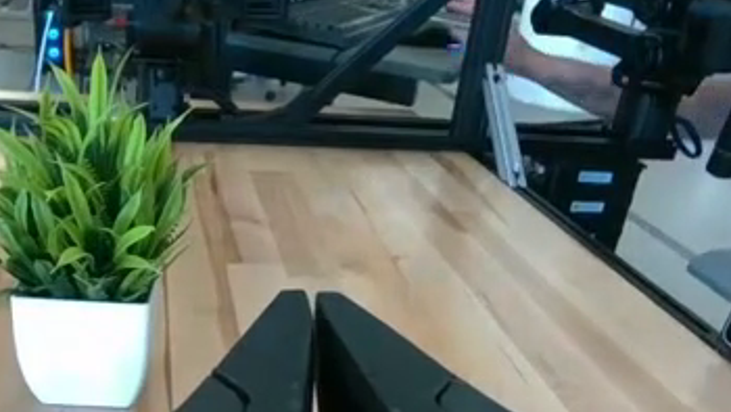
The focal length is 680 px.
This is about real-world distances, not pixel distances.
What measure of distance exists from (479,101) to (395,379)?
2.067ft

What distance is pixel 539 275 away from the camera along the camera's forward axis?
428 mm

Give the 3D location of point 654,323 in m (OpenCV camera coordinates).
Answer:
(0.159, 0.065, 0.409)

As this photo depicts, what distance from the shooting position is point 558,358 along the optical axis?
35.9 cm

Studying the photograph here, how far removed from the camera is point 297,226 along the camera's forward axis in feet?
1.370

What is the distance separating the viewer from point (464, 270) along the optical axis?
414 mm

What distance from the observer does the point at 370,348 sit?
85mm

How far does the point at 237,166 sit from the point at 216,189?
42mm

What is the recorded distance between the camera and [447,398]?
7.2 cm

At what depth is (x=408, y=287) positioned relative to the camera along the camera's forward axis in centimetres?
38.5

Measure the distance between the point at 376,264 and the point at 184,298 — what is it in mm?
117

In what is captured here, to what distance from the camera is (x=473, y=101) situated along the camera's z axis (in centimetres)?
68.3

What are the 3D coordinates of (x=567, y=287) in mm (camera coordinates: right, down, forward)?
(116, 48, 423)

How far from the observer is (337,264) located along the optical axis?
1.273 ft

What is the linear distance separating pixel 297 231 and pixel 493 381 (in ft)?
0.473

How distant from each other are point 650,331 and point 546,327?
0.205ft

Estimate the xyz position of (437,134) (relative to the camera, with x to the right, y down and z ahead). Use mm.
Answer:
(61, -63, 622)
